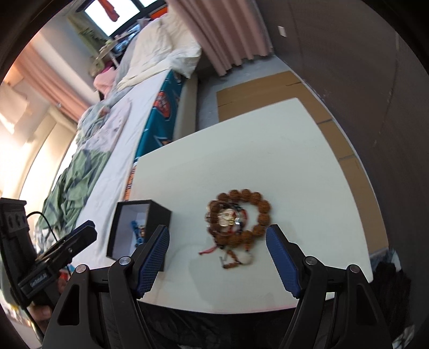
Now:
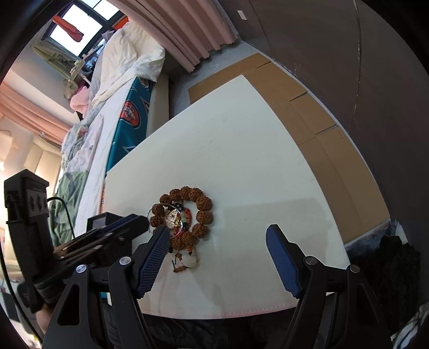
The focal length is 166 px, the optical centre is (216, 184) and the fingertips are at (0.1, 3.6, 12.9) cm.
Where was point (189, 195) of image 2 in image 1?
[251, 197]
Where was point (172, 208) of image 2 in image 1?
[228, 207]
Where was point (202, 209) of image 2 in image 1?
[263, 212]
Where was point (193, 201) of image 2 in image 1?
[254, 203]
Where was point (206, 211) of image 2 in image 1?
[267, 214]
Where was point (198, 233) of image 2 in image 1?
[259, 233]
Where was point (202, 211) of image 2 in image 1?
[263, 213]
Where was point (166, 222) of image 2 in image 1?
[219, 220]
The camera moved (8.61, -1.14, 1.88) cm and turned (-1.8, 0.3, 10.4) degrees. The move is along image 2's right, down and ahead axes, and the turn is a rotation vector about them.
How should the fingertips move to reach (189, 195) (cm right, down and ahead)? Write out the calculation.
Match in image 1: (251, 197)
Lens distortion: small
Corrected for the turn = (251, 197) rotated by (1.8, -0.3, -10.4) degrees = (251, 185)
Parallax in x = 251 - 189 = 62 px
Pixels from centre = 251 - 216 = 35 px
Depth = (focal length * move right - pixels from centre * move ahead) / parallax = (166 * 8.61 - 35 * 1.88) / 62 = (1429.26 - 65.8) / 62 = 1363.46 / 62 = 22.0 cm
Right of the camera = (x - centre x) * depth / focal length = (189 - 216) * 22.0 / 166 = -3.6 cm
Down from the camera = (y - centre y) * depth / focal length = (195 - 184) * 22.0 / 166 = 1.5 cm
From the fingertips = (right, down, depth) - fingertips = (-3.6, 1.5, 22.0) - (0.1, 3.6, 12.9) = (-3.7, -2.1, 9.1) cm
Between the fingers? no
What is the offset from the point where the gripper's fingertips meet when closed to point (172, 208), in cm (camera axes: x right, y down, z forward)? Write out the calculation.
Match in image 1: (228, 207)
Lens distortion: small
Corrected for the turn = (228, 207) rotated by (1.8, -0.3, -10.4) degrees = (231, 199)
Parallax in x = 231 - 172 = 59 px
Pixels from centre = 231 - 216 = 15 px
Depth = (focal length * move right - pixels from centre * move ahead) / parallax = (166 * 8.61 - 15 * 1.88) / 59 = (1429.26 - 28.2) / 59 = 1401.06 / 59 = 23.7 cm
Right of the camera ~ -6.5 cm
Down from the camera ~ 3.6 cm
From the fingertips = (right, down, depth) - fingertips = (-6.5, 3.6, 23.7) - (0.1, 3.6, 12.9) = (-6.6, 0.0, 10.8) cm
Between the fingers? no
